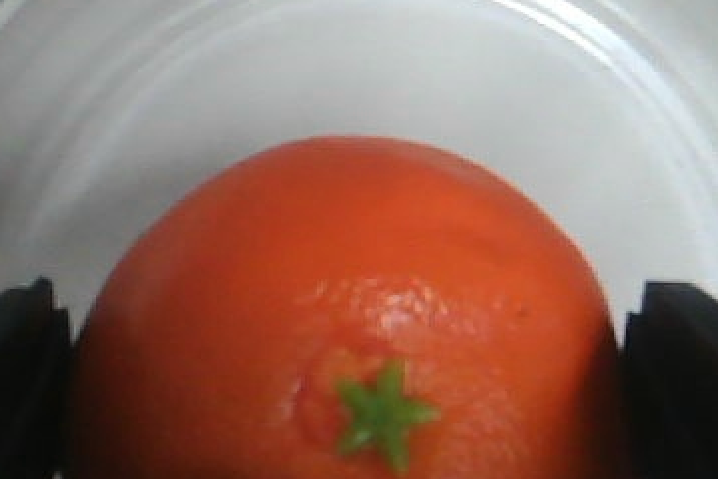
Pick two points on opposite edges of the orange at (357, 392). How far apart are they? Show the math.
Actual size ≈ 6.0 cm
Opposite edges: (72, 392), (619, 392)
Size in pixels = 619 - 72 = 547 px
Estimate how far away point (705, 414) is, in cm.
9.4
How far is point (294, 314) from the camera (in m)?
0.097
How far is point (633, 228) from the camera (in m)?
0.222
